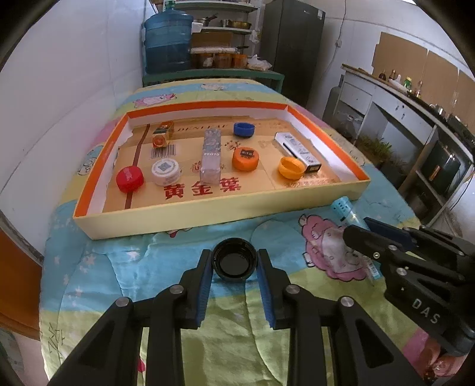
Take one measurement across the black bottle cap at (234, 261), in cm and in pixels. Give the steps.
Real size ≈ 3.0 cm
Opposite edges: (234, 237), (234, 281)
Size in pixels = 281 - 237 = 44 px
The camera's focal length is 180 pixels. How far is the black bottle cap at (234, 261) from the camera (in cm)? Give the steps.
Depth = focal length · real size / size in pixels = 180 · 3.0 / 44 = 12.3 cm
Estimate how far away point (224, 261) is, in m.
0.118
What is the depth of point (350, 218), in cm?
13.3
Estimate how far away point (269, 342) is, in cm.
9.4
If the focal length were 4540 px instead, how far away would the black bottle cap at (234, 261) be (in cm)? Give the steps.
Depth = focal length · real size / size in pixels = 4540 · 3.0 / 44 = 309.5 cm
